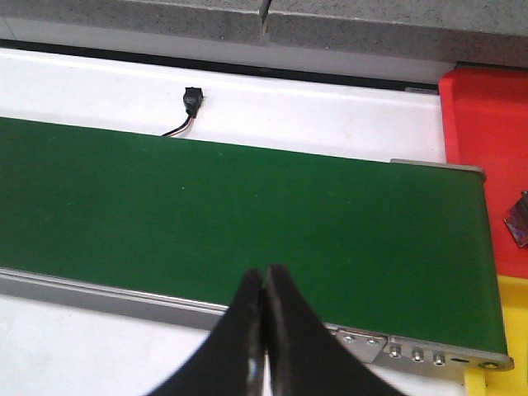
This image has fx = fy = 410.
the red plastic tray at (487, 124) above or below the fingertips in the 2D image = above
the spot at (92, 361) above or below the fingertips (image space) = below
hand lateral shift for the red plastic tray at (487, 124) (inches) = 10 to the right
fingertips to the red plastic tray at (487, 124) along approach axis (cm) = 36
